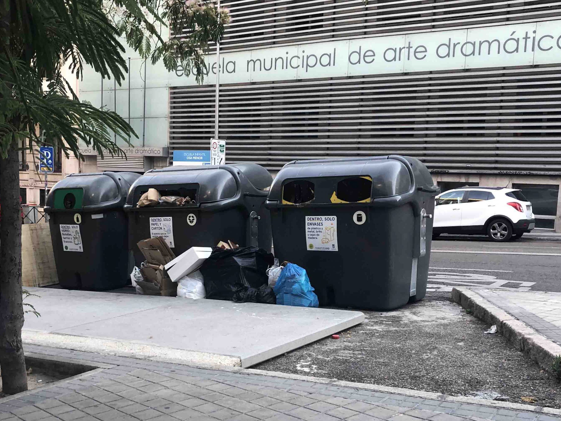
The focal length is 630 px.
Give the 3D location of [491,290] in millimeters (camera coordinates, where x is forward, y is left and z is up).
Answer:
(8090, -2705, -1019)

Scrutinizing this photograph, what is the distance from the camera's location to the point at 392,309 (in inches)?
283

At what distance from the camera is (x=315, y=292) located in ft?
24.4

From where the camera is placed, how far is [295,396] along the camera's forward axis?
13.2 ft

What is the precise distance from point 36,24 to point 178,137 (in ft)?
84.6

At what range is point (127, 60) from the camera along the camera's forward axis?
10.8 ft

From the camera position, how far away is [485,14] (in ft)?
70.8

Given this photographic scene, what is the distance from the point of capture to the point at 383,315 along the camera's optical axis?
694 cm

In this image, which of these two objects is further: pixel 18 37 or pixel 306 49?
pixel 306 49

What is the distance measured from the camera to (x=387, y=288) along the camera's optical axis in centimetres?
702

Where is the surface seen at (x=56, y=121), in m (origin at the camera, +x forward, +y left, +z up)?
(3.12, 1.11, 0.44)

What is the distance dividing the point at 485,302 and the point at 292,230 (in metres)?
2.31

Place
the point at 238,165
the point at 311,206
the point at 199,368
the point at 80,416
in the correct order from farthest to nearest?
the point at 238,165, the point at 311,206, the point at 199,368, the point at 80,416

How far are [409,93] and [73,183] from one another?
16.0 meters

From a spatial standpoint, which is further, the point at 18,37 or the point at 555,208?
the point at 555,208

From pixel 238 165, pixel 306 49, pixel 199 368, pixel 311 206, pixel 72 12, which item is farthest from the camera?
pixel 306 49

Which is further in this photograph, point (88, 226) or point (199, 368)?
point (88, 226)

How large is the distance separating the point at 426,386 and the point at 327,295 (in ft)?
9.83

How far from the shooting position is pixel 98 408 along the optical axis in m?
3.85

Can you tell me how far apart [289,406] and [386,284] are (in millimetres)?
3368

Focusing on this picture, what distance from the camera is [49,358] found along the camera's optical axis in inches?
197

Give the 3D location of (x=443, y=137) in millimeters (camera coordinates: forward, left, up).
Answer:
(22259, -5726, 2553)

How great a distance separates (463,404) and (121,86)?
278 cm
